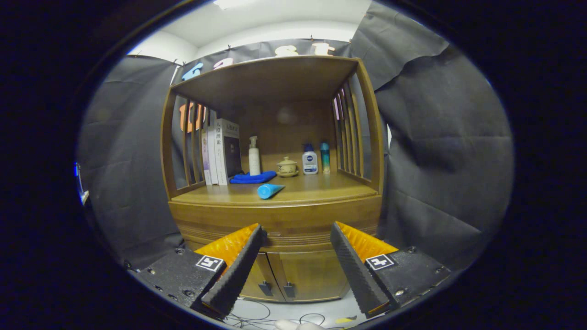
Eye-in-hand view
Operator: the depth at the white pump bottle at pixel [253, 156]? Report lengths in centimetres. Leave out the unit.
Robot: 58.0
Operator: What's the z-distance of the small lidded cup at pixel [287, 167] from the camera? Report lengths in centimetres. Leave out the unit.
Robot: 55.2
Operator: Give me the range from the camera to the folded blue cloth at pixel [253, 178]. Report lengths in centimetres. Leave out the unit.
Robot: 49.0
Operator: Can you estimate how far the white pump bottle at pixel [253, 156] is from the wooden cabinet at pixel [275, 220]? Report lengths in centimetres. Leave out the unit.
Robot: 37.4
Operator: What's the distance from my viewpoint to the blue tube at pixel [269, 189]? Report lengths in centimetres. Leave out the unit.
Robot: 29.6
